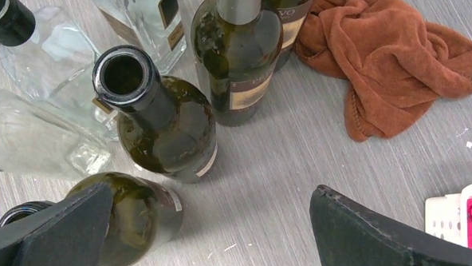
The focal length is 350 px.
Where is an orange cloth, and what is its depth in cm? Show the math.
Location: (367, 42)
Endpoints: (345, 117), (416, 10)
Span in pixels = √((416 - 345)² + (117 - 10)²) = 128 px
Real span ≈ 14.8 cm
Distance = focal length × real span / span in pixels = 350 × 14.8 / 128 = 40.5 cm
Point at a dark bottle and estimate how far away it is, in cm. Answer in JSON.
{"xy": [165, 118], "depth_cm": 20.2}
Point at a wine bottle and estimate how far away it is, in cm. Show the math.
Location: (48, 53)
Endpoints: (7, 72), (69, 17)
Span in pixels = √((69 - 7)² + (72 - 17)²) = 83 px
Real span ≈ 6.1 cm
Distance = focal length × real span / span in pixels = 350 × 6.1 / 83 = 25.7 cm
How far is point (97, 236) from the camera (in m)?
0.136
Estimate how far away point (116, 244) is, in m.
0.229
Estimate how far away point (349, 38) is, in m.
0.402
